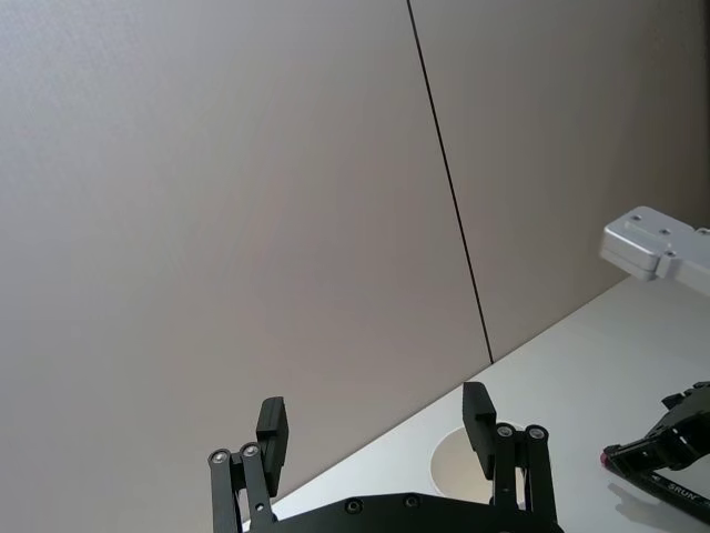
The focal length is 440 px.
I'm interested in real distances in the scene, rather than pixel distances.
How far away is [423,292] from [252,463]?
1.376 ft

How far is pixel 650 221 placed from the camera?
257mm

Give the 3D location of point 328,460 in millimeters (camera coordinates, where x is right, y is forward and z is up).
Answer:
(-34, 526, -242)

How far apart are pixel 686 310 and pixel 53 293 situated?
0.778 m

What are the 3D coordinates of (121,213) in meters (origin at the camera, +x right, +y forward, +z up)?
(-0.211, 0.389, 0.042)

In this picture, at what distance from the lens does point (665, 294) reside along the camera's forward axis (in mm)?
671

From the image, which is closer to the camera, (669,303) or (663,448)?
(663,448)

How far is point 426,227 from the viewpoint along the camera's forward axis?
544 millimetres

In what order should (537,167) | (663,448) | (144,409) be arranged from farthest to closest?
(537,167) > (144,409) > (663,448)

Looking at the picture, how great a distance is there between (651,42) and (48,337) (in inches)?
34.83

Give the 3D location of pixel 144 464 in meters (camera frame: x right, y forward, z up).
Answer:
(-0.209, 0.428, -0.202)

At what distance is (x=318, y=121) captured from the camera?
0.461m

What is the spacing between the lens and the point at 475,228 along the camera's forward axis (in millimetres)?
579

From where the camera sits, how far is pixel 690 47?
719 mm

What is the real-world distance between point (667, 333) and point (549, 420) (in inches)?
9.20

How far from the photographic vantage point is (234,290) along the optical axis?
0.446 m

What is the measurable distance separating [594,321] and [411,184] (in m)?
0.371

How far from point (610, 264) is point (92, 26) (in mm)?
762

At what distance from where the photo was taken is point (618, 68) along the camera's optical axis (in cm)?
65.1

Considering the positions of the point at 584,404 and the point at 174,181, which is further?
the point at 584,404

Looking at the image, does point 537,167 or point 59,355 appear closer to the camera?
point 59,355

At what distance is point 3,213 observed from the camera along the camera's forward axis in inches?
13.75

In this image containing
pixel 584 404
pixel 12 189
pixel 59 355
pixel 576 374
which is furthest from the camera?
pixel 576 374
